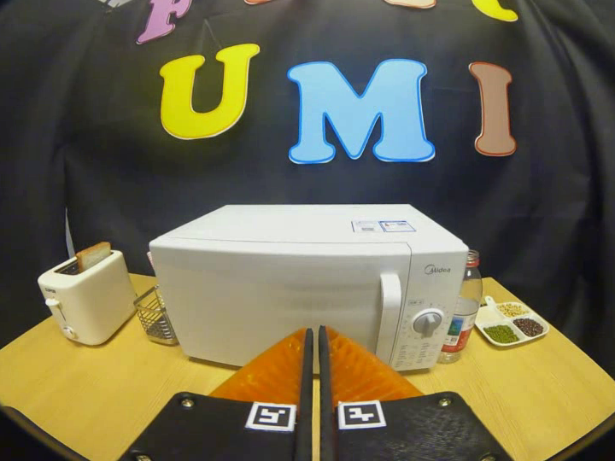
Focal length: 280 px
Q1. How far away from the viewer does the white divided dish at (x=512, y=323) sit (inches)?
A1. 16.6 in

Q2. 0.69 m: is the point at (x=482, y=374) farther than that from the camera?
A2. no

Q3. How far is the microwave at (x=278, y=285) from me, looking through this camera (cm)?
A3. 31.9 cm

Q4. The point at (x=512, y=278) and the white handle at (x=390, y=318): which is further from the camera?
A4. the point at (x=512, y=278)

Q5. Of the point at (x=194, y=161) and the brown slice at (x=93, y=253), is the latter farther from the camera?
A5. no

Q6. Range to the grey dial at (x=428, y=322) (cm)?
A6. 30.9 cm

